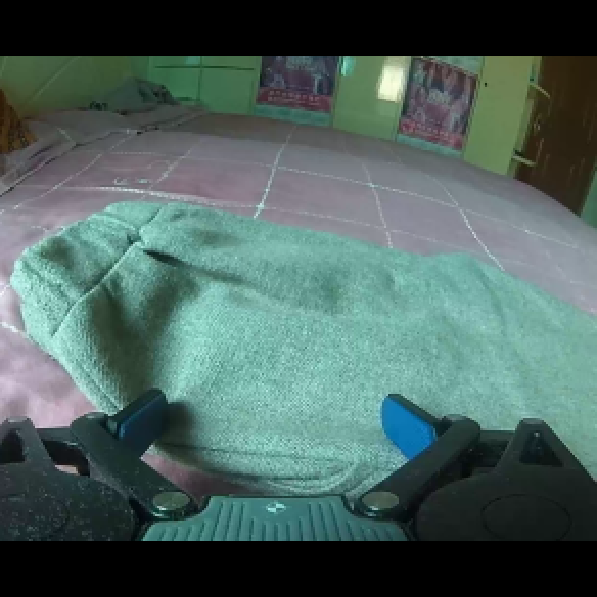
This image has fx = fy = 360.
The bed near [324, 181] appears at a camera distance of 18.9 inches.
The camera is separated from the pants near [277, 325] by 7.5 inches.
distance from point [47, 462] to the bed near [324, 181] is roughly 18.6 inches
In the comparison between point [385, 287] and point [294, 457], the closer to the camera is point [294, 457].
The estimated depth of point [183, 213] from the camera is 9.8 inches.
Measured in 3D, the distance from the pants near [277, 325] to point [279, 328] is 0.1 inches.
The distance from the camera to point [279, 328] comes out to 7.4 inches.
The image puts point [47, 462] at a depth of 2.4 inches.
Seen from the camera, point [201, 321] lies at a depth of 7.0 inches.
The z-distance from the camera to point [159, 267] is 7.7 inches.
